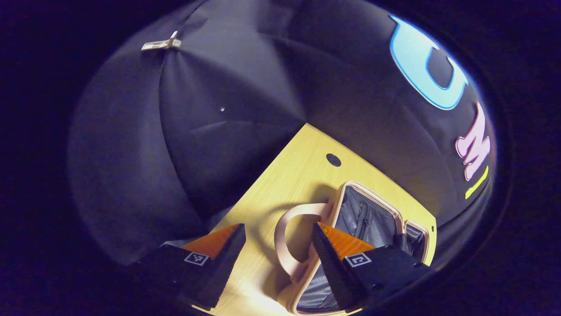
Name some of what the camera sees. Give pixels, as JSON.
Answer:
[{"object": "pale clip", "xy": [162, 43]}]

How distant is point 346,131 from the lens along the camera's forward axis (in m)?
0.447

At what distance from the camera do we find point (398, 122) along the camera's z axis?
1.040ft

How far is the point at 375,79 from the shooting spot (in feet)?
0.878

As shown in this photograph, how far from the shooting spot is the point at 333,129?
46.6 centimetres

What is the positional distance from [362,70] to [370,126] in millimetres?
205

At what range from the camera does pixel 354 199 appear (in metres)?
0.257

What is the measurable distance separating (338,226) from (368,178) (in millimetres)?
304

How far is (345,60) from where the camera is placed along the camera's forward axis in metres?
0.264

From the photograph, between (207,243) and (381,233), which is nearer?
(207,243)

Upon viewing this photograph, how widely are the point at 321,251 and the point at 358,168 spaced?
0.426 m

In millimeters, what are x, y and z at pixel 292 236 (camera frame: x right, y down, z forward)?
(20, 150, 209)

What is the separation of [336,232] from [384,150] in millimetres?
452

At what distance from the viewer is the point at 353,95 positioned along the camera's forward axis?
34.3cm

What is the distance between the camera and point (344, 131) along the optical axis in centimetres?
44.9

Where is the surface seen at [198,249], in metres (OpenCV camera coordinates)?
(-0.062, 0.078, 0.073)

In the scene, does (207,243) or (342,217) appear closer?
(207,243)

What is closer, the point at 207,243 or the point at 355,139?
the point at 207,243
